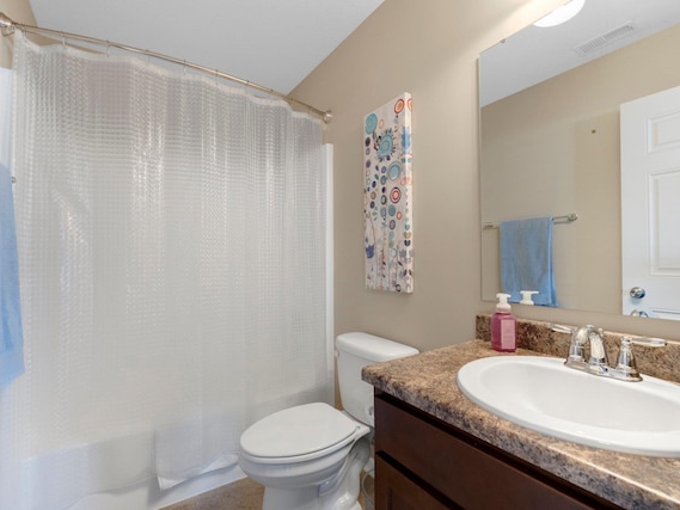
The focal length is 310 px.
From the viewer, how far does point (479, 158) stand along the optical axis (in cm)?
112

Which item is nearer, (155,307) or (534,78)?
(534,78)

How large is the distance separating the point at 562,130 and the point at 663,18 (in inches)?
11.7

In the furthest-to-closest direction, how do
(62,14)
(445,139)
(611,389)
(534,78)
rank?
(62,14)
(445,139)
(534,78)
(611,389)

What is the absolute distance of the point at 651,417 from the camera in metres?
0.64

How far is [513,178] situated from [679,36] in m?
0.46

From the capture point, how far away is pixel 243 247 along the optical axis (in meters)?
1.62

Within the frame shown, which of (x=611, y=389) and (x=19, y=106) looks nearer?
(x=611, y=389)

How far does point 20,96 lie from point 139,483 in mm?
1683

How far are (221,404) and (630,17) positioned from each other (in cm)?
208

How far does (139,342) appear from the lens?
4.49 ft

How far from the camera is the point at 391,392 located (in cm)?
73

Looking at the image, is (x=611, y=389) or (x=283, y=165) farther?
(x=283, y=165)

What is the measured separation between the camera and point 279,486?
1111mm

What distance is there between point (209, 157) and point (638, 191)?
1.61 metres

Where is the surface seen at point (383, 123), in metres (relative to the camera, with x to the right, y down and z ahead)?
(0.21, -0.64, 1.50)

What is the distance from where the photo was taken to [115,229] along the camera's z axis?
4.30 ft

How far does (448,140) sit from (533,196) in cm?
40

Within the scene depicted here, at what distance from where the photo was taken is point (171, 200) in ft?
4.71

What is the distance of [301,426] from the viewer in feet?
4.17

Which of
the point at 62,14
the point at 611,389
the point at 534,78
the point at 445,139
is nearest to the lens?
the point at 611,389

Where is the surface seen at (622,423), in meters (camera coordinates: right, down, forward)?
(0.61, 0.37, 0.68)

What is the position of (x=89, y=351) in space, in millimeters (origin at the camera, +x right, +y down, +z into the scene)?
(-1041, 400, 1267)
